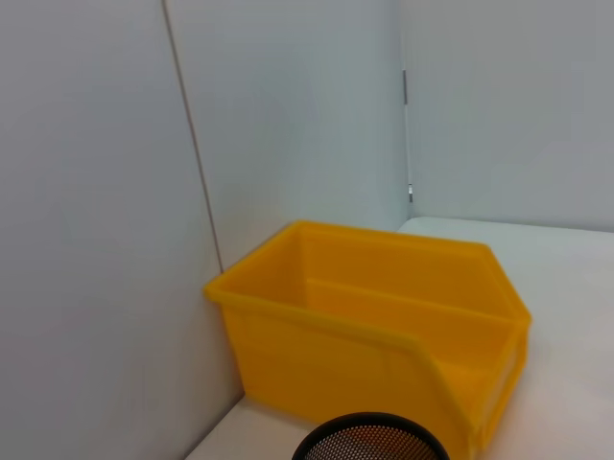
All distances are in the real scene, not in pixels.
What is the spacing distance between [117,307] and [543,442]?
32.2 centimetres

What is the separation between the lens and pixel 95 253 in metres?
0.375

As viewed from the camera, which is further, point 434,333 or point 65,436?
point 434,333

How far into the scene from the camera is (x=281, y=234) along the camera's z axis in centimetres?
54.3

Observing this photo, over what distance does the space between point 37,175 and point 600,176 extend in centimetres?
61.9

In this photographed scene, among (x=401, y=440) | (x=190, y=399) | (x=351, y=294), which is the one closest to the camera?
(x=401, y=440)

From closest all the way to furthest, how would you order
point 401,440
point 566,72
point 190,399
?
point 401,440 → point 190,399 → point 566,72

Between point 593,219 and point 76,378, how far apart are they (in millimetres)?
618

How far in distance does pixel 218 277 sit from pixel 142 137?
138 mm

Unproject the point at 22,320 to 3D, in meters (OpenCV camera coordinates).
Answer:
(-0.159, 0.051, 0.338)

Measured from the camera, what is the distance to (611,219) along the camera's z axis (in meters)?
0.711

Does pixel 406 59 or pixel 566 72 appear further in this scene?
pixel 406 59

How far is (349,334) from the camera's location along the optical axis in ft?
1.318

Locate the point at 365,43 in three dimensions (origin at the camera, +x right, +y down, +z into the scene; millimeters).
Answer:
(73, -213, 660)

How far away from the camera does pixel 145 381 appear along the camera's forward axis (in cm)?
42.7

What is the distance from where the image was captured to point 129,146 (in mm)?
389

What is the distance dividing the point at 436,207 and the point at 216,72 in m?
0.457

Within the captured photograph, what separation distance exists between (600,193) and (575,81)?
13.7 cm

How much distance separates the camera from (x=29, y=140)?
32.8cm

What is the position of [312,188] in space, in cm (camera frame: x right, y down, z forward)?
(1.2, -4.5, 59.8)

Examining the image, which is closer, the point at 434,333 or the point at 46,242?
the point at 46,242

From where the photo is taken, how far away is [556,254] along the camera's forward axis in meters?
0.678

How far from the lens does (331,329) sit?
409mm
